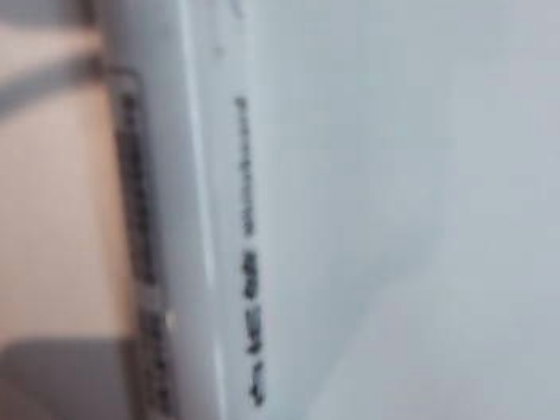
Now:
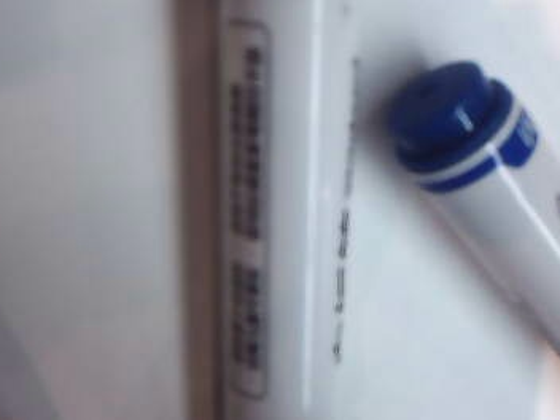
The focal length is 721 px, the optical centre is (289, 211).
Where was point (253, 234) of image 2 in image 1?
moved
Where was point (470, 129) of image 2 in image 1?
moved
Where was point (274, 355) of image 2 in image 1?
moved
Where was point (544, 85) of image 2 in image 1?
out of view
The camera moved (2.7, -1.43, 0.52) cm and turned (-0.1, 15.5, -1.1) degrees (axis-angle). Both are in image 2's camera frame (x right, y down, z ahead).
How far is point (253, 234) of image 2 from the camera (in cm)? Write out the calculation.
Match in image 1: it moved, so can't triangulate
Depth by eye ≈ 7.9 cm
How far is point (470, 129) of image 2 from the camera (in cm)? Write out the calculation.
Match in image 1: it moved, so can't triangulate
Depth by eye ≈ 7.9 cm
